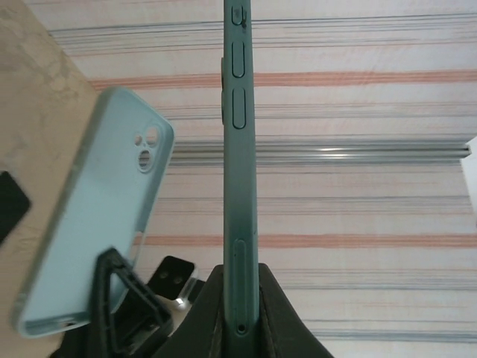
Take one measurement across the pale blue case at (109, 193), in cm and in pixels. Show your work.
True size: about 14.8 cm
Edge pixels: (53, 333), (146, 103)
Size in the image = sqrt((146 - 53)^2 + (333 - 103)^2) = 248 px
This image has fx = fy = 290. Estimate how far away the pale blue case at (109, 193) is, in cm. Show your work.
Depth = focal length * true size / size in the image = 290 * 14.8 / 248 = 17.3 cm
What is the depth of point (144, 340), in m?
0.213
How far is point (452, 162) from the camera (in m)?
0.832
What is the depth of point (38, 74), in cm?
44.4
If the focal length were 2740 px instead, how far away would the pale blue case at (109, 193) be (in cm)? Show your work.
Depth = focal length * true size / size in the image = 2740 * 14.8 / 248 = 163.5 cm
